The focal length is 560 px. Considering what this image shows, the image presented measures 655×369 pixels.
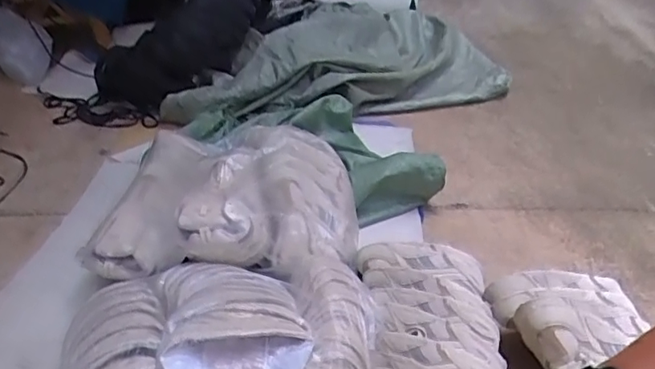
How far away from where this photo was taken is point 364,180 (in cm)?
120.0

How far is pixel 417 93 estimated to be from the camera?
5.811 ft

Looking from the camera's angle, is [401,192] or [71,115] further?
[71,115]

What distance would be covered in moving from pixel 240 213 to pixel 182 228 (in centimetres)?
9.6

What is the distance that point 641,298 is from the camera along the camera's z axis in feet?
3.504

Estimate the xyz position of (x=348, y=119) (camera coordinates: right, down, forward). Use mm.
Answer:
(60, -184, 1592)

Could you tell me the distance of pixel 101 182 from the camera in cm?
137.2

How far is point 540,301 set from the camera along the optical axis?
2.715 ft

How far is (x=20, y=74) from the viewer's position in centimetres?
193.3

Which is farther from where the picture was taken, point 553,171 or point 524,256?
point 553,171

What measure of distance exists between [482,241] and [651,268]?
1.058 feet

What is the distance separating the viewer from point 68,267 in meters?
1.078

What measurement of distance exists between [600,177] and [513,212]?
29.8 centimetres

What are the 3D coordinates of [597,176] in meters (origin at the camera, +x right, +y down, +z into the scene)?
(0.672, -0.019, 1.405)

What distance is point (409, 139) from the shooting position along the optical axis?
1.551 m

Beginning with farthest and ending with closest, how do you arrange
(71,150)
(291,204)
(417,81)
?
(417,81)
(71,150)
(291,204)

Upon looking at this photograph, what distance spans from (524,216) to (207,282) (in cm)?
76.0

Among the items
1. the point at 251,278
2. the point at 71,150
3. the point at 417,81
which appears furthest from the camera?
the point at 417,81

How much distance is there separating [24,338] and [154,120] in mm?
809

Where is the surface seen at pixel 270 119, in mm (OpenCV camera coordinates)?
(-149, -172, 1485)

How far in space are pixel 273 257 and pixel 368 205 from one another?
30.7 cm

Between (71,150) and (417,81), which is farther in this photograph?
(417,81)

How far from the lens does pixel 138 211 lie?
1.014 metres
